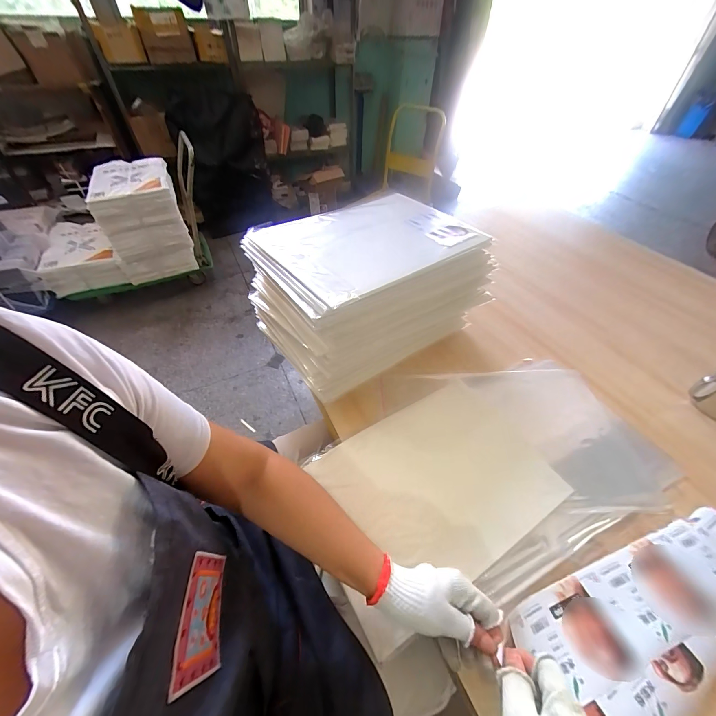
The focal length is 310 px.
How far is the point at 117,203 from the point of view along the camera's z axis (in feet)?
4.451

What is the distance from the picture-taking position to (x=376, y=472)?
49.8cm

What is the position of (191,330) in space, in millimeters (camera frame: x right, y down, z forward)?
(-972, -158, 1791)

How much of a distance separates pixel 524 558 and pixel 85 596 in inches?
18.69

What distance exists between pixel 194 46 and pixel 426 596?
242.9 centimetres

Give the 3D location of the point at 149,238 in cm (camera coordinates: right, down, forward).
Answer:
(-105.0, -60.2, 154.5)

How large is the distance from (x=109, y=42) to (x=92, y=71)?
0.159 meters

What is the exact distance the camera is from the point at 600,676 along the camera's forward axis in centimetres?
34.0

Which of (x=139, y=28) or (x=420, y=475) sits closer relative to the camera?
(x=420, y=475)

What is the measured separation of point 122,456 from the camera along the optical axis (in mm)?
204

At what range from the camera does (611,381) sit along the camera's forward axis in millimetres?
655

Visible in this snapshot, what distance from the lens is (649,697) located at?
0.327 m

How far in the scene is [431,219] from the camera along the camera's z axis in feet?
1.974

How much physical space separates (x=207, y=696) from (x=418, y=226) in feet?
2.105

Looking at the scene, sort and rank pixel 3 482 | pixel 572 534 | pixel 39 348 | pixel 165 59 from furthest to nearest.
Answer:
1. pixel 165 59
2. pixel 572 534
3. pixel 39 348
4. pixel 3 482

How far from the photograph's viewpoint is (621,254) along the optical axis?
88.0cm

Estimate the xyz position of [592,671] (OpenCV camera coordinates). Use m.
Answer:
(0.263, 0.351, 0.343)

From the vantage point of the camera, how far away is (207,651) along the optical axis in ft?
0.796

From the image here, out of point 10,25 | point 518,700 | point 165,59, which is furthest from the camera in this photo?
point 165,59

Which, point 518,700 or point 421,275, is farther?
point 421,275

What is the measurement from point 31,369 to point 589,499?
651mm

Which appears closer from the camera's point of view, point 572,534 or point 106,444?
point 106,444

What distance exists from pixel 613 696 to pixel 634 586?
124mm
